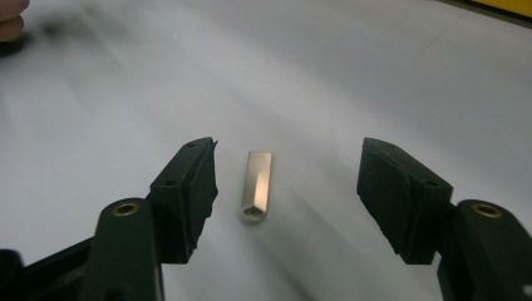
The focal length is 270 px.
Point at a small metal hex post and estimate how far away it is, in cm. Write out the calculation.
Pixel: (257, 186)
Endpoints: (244, 185), (269, 188)
Apparent size = √((269 − 244)² + (188 − 185)²) = 25 px
True size ≈ 1.2 cm
Distance = focal length × true size / apparent size = 270 × 1.2 / 25 = 13.0 cm
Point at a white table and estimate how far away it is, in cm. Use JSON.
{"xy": [377, 75], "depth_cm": 17.9}
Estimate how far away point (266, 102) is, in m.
0.17
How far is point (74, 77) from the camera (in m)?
0.20
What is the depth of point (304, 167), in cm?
14.3
